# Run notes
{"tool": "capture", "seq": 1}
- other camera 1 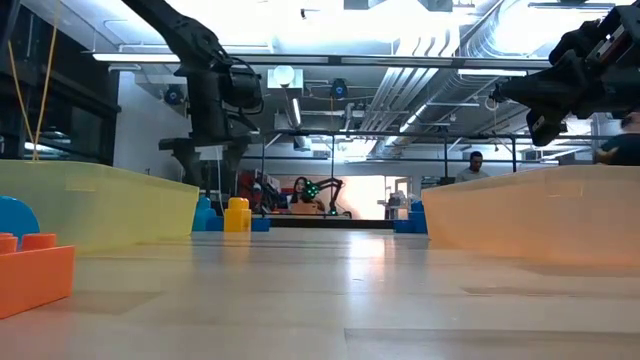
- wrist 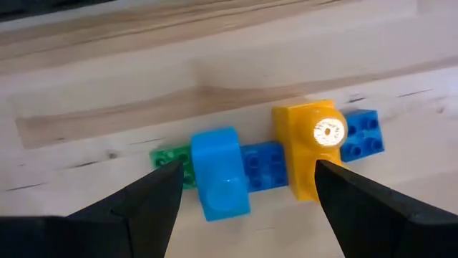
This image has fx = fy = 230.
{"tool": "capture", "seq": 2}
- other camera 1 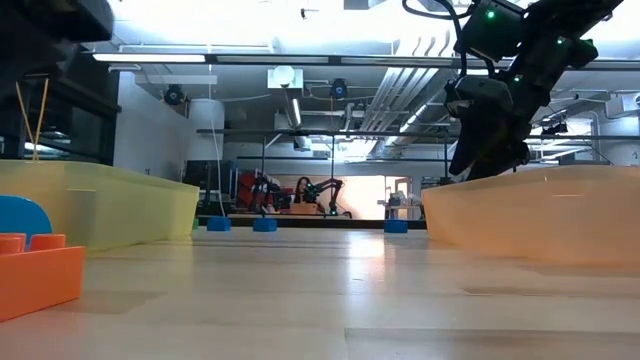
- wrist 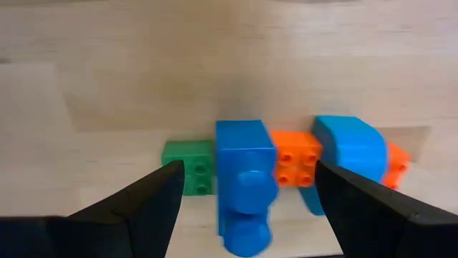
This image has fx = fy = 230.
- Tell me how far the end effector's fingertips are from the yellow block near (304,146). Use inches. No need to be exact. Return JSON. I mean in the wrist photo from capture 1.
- {"result_in": 2}
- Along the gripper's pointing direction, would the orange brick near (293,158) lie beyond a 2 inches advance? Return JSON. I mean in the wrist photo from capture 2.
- {"result": false}
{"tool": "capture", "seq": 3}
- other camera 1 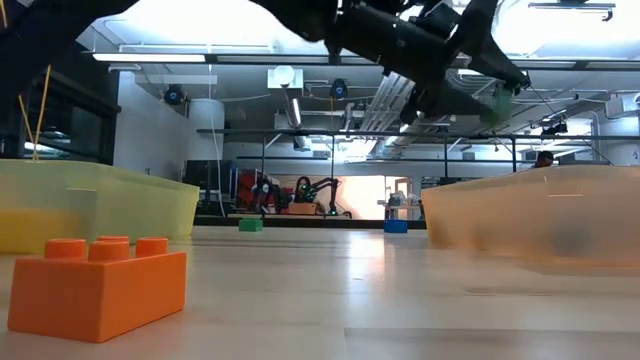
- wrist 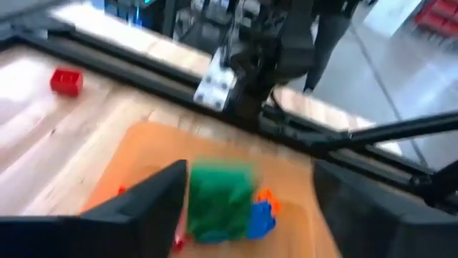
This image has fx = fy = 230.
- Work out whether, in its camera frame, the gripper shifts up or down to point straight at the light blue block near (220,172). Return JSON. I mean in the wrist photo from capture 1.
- {"result": "down"}
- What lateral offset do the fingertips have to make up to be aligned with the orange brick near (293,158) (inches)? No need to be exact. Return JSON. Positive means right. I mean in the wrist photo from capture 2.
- {"right_in": 1}
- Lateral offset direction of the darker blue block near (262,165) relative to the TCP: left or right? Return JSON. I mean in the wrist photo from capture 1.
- {"result": "right"}
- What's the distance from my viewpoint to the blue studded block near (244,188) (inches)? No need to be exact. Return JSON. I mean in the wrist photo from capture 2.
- {"result_in": 4}
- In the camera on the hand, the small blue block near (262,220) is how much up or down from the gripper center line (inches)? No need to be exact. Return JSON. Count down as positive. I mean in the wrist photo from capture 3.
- {"down_in": 5}
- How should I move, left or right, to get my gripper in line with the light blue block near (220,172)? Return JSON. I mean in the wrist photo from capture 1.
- {"result": "left"}
